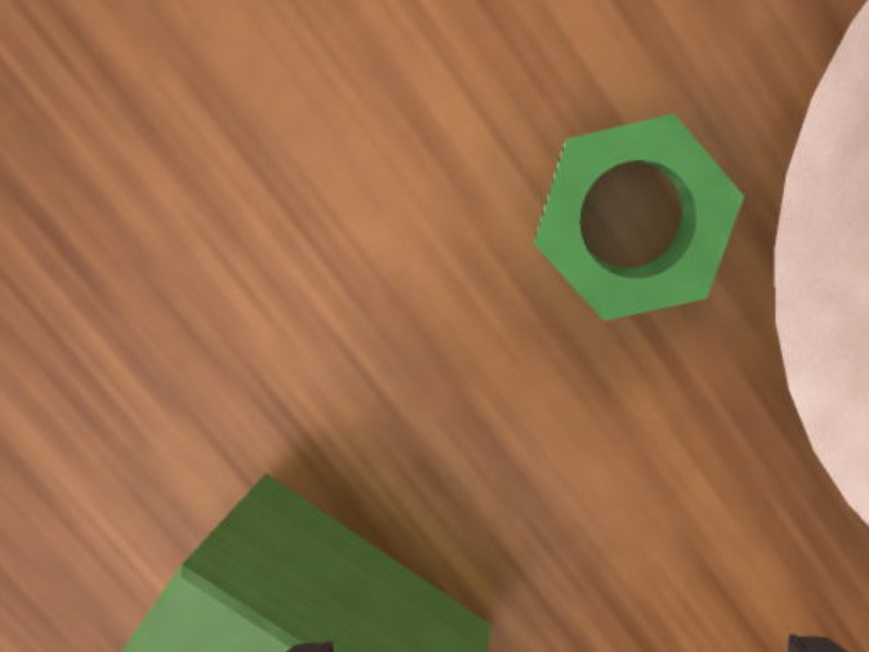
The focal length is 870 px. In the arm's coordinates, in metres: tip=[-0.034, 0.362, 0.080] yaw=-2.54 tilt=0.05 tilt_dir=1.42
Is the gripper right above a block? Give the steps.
Block: pixel (312, 594)
Going straight down, the gripper lands at: (557, 504)
Gap right in the image ≈ -0.053 m
Gap up in the image ≈ -0.006 m
Image right, in the arm's axes = (cos(yaw), sin(yaw)) = (cos(-2.54), sin(-2.54)) = (-0.824, -0.566)
Image up, in the arm's axes = (-sin(yaw), cos(yaw)) = (0.566, -0.824)
Move = gap right * image right + gap up * image up = -0.053 * (-0.824, -0.566) + (-0.006) * (0.566, -0.824) = (0.040, 0.035) m
Goal = tip + move = (-0.034, 0.362) + (0.040, 0.035) = (0.006, 0.397) m
Distance to move = sqrt(0.040^2 + 0.035^2) = 0.053 m
Lined up (within 0.02 m)? 0.053 >= 0.02, so no
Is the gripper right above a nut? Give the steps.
Nut: pixel (691, 242)
Going straight down, the gripper lands at: (557, 504)
Gap right in the image ≈ 0.028 m
Gap up in the image ≈ 0.067 m
Image right, in the arm's axes = (cos(yaw), sin(yaw)) = (cos(-2.54), sin(-2.54)) = (-0.824, -0.566)
Image up, in the arm's axes = (-sin(yaw), cos(yaw)) = (0.566, -0.824)
Move = gap right * image right + gap up * image up = 0.028 * (-0.824, -0.566) + 0.067 * (0.566, -0.824) = (0.015, -0.071) m
Goal = tip + move = (-0.034, 0.362) + (0.015, -0.071) = (-0.019, 0.291) m
Distance to move = sqrt(0.015^2 + (-0.071)^2) = 0.073 m
Lined up (within 0.02 m)? 0.073 >= 0.02, so no
